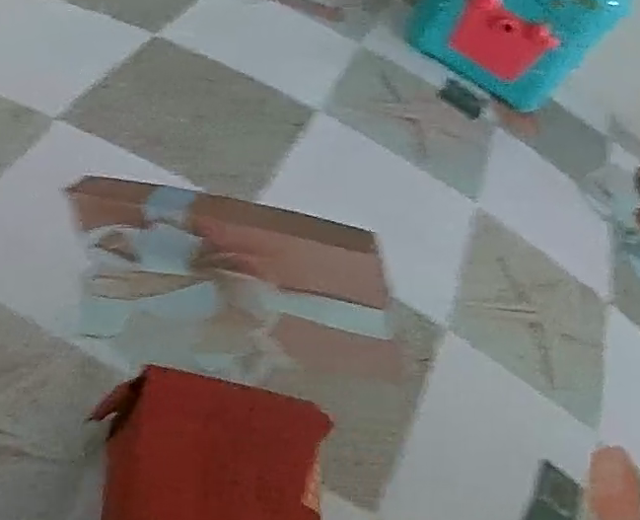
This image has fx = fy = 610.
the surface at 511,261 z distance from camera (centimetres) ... 21.3
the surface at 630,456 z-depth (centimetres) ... 18.9
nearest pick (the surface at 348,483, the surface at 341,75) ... surface at 348,483
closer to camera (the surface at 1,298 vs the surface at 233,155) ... surface at 1,298
